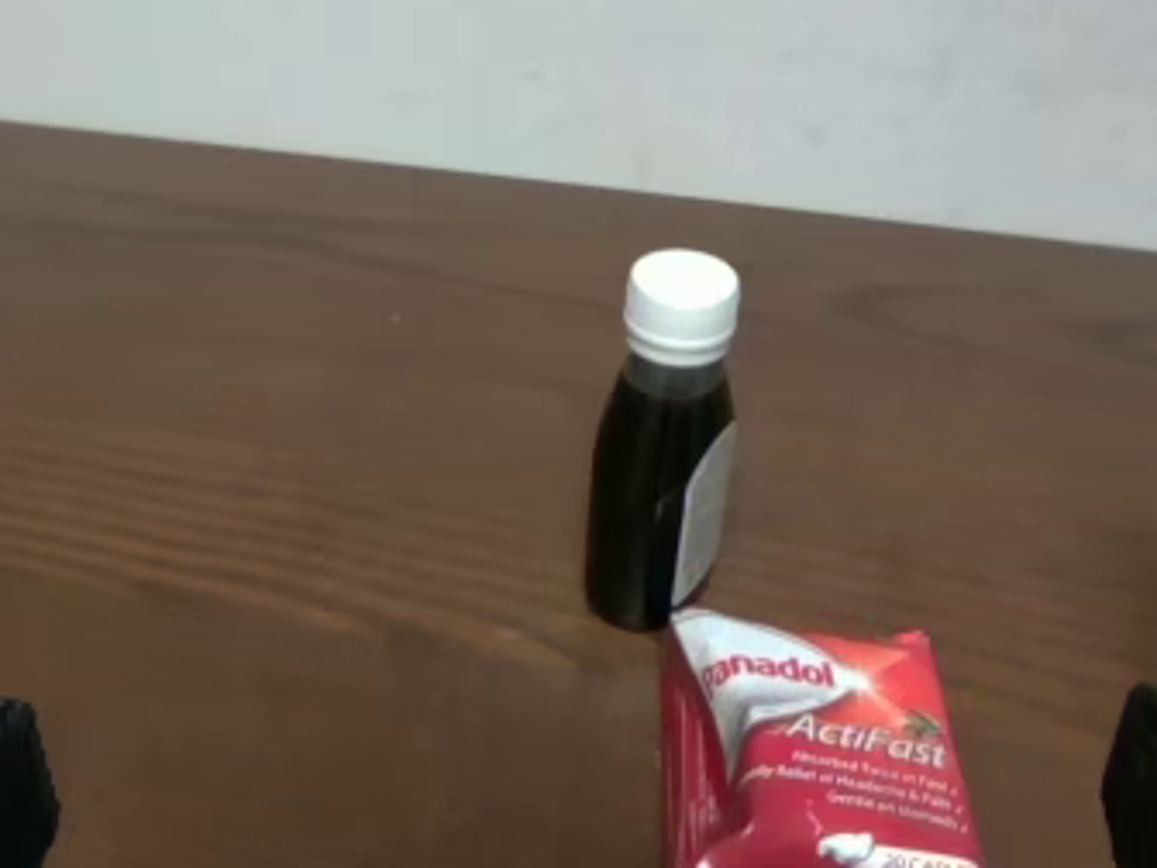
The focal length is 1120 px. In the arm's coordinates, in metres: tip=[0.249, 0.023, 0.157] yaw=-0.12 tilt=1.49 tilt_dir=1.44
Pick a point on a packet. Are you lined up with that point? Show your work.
Packet: pixel (824, 849)
Going straight down, the gripper lands: below the picture
Error right in the picture ~ 0.067 m
Error up in the picture ~ 0.086 m
Picture right, in the arm's axes = (cos(yaw), sin(yaw)) = (cos(-0.12), sin(-0.12)) = (0.993, -0.120)
Picture up, in the arm's axes = (-sin(yaw), cos(yaw)) = (0.120, 0.993)
Move = error right * picture right + error up * picture up = 0.067 * (0.993, -0.120) + 0.086 * (0.120, 0.993) = (0.077, 0.077) m
Goal = tip + move = (0.249, 0.023) + (0.077, 0.077) = (0.326, 0.100) m
Length of the move = sqrt(0.077**2 + 0.077**2) = 0.109 m
Lined up (within 0.02 m)? 0.109 >= 0.02, so no
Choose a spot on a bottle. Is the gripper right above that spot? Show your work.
Bottle: pixel (662, 459)
Going straight down, the gripper lands: below the picture
Error right in the picture ~ 0.038 m
Error up in the picture ~ 0.188 m
Picture right, in the arm's axes = (cos(yaw), sin(yaw)) = (cos(-0.12), sin(-0.12)) = (0.993, -0.120)
Picture up, in the arm's axes = (-sin(yaw), cos(yaw)) = (0.120, 0.993)
Move = error right * picture right + error up * picture up = 0.038 * (0.993, -0.120) + 0.188 * (0.120, 0.993) = (0.060, 0.182) m
Goal = tip + move = (0.249, 0.023) + (0.060, 0.182) = (0.309, 0.205) m
Length of the move = sqrt(0.060**2 + 0.182**2) = 0.192 m
Lined up (within 0.02 m)? 0.192 >= 0.02, so no
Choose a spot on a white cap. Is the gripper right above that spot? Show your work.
White cap: pixel (686, 287)
Going straight down, the gripper lands: below the picture
Error right in the picture ~ 0.040 m
Error up in the picture ~ 0.198 m
Picture right, in the arm's axes = (cos(yaw), sin(yaw)) = (cos(-0.12), sin(-0.12)) = (0.993, -0.120)
Picture up, in the arm's axes = (-sin(yaw), cos(yaw)) = (0.120, 0.993)
Move = error right * picture right + error up * picture up = 0.040 * (0.993, -0.120) + 0.198 * (0.120, 0.993) = (0.063, 0.192) m
Goal = tip + move = (0.249, 0.023) + (0.063, 0.192) = (0.312, 0.215) m
Length of the move = sqrt(0.063**2 + 0.192**2) = 0.202 m
Lined up (within 0.02 m)? 0.202 >= 0.02, so no
